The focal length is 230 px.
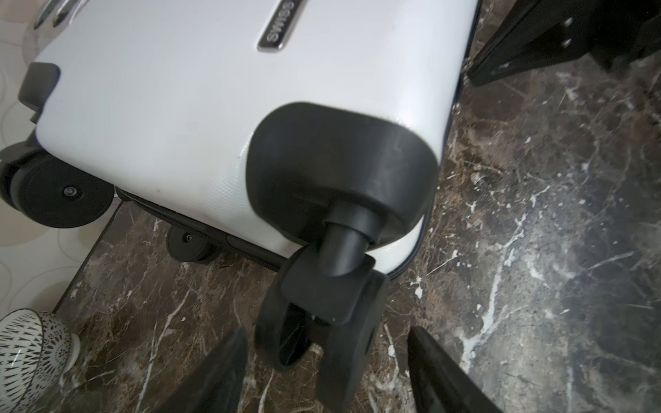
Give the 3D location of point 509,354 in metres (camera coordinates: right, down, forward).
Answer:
(0.173, 0.133, 0.220)

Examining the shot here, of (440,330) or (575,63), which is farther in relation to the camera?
(575,63)

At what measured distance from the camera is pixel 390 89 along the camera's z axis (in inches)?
3.79

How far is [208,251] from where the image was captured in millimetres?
306

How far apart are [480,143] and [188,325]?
1.428ft

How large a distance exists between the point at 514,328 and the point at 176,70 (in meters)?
0.338

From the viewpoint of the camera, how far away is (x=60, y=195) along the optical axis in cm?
18.5

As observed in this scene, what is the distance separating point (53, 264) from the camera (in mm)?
374

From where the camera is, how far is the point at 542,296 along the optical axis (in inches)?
9.00

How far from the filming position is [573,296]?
0.733ft

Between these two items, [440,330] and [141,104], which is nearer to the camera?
[141,104]

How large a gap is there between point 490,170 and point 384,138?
0.864 feet

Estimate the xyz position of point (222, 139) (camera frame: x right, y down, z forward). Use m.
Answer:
(-0.050, -0.029, 0.110)

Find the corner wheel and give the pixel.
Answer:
[322,322]

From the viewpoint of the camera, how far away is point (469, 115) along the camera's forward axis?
309mm

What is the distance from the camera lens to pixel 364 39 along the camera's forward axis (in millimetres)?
106

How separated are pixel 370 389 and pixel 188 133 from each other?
265 millimetres

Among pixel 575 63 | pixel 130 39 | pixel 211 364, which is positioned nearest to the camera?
pixel 211 364
